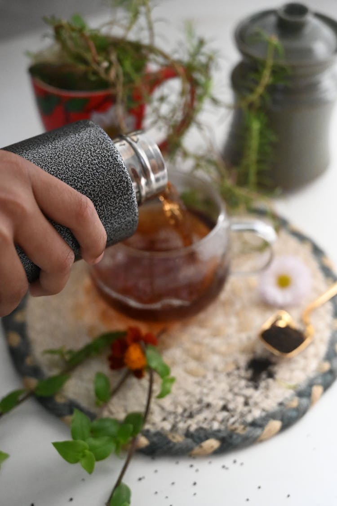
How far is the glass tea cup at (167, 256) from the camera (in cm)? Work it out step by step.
Endpoints: (212, 186), (115, 308)
Real size ≈ 14.1 cm
Apparent size = sqrt((212 - 115)^2 + (308 - 186)^2) = 156 px
Focal length ≈ 530 px
Distance = focal length * real size / apparent size = 530 * 14.1 / 156 = 47.9 cm
